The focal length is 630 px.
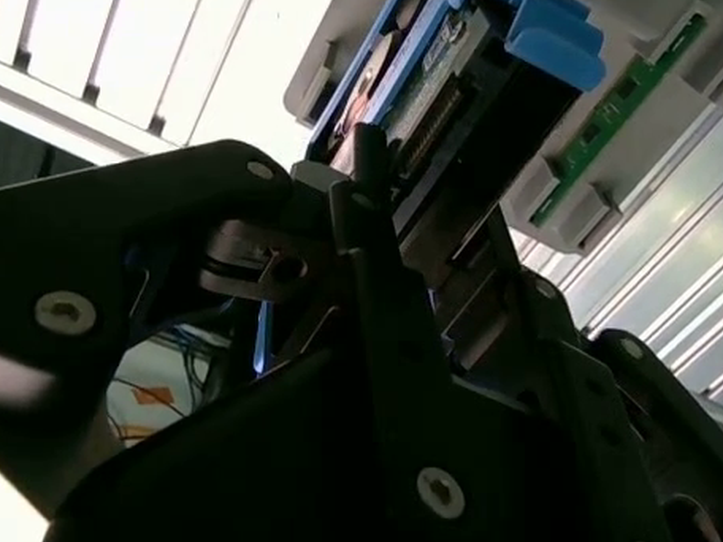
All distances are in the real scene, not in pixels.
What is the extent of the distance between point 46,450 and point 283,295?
5.1cm

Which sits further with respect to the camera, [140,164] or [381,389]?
[140,164]

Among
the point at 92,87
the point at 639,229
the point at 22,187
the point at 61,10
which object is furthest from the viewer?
the point at 639,229

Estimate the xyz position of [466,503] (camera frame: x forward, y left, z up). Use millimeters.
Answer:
(69, -11, -25)

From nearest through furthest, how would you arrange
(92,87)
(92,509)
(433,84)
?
(92,509), (433,84), (92,87)

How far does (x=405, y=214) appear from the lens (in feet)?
0.463

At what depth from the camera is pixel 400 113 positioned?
16.0cm

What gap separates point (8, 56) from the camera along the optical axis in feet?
1.128

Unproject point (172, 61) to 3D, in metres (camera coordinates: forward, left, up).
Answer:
(0.343, 0.105, 0.117)

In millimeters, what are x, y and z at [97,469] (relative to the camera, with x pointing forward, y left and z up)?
(64, 26, -20)

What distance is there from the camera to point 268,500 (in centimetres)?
6.7

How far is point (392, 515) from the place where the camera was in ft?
0.209

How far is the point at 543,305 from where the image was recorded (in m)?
0.121

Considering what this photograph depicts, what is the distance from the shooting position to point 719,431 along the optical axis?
108 millimetres

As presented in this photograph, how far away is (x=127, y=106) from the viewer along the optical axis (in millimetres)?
360

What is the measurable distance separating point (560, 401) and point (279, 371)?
0.041 metres

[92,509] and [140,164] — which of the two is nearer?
[92,509]

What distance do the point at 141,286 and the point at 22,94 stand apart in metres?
0.331

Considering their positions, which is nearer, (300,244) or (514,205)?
(300,244)

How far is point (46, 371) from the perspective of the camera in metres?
0.065

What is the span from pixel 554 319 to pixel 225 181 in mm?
65

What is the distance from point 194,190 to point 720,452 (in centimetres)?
9.5

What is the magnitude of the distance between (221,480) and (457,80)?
97 millimetres
